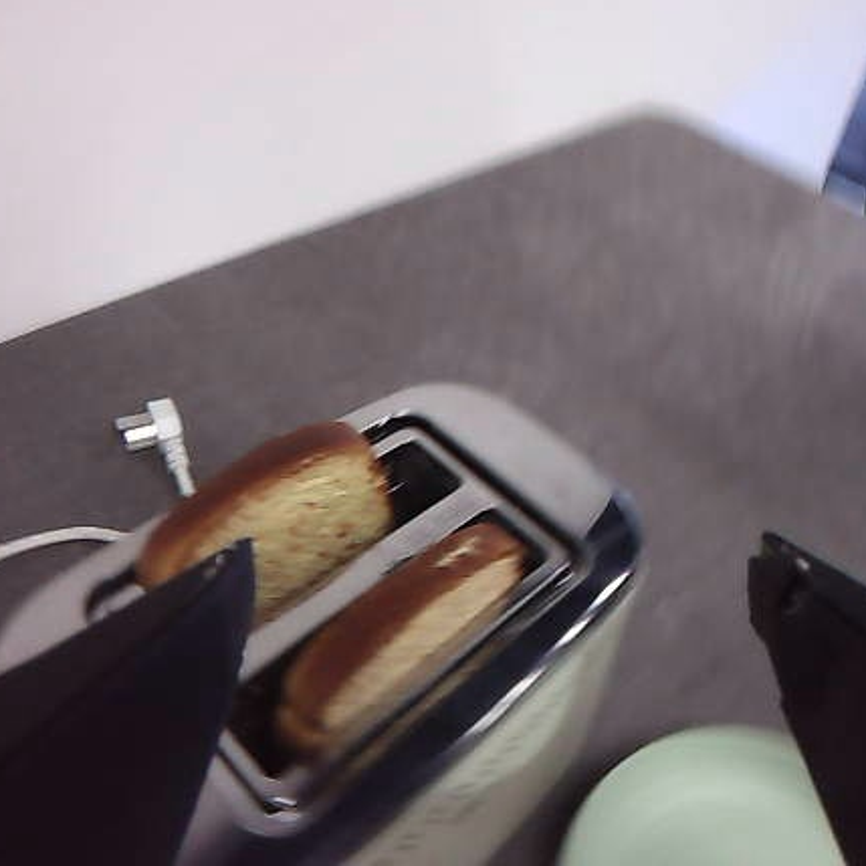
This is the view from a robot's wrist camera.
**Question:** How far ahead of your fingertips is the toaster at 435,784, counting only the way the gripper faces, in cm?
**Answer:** 13.3 cm.

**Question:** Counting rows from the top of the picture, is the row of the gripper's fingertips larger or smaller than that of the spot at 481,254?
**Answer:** Larger.

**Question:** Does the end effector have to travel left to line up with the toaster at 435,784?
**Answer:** Yes.

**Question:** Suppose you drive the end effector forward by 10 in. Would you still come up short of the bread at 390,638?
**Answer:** No.

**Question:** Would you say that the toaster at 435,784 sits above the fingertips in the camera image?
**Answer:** No.

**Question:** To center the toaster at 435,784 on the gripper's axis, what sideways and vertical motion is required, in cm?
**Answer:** Left by 2.4 cm, down by 16.9 cm.

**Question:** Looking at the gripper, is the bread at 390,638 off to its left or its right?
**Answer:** Left.

